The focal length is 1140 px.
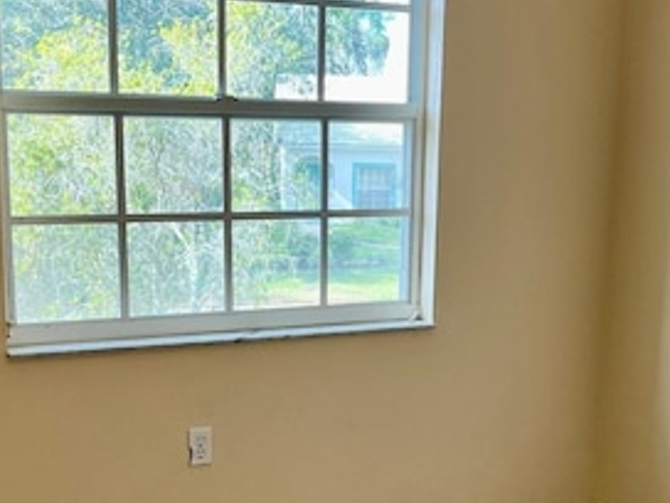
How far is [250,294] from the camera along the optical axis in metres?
3.31

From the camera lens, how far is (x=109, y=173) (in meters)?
3.10

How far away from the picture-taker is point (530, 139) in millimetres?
3597

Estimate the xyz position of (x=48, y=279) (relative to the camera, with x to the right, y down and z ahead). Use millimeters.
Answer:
(-754, 79, 3059)

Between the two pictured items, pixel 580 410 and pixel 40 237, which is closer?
pixel 40 237

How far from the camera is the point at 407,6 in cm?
346

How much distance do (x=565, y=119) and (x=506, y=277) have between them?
1.75 feet

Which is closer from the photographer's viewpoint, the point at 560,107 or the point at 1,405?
the point at 1,405

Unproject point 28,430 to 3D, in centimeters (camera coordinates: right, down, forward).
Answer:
(-80, 47, 299)

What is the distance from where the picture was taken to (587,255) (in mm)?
3744

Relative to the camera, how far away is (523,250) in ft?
11.9

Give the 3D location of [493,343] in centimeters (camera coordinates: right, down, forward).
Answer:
(51, 30, 362)

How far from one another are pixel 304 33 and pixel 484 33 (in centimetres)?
56

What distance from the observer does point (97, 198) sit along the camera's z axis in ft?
10.1

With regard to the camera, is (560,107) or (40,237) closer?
(40,237)

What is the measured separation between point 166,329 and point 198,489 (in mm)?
465

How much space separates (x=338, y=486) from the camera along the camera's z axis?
342 cm

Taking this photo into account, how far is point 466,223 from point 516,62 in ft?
1.67

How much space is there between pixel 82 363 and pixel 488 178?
4.44 ft

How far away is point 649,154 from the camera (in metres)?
3.63

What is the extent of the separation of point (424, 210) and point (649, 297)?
796 mm
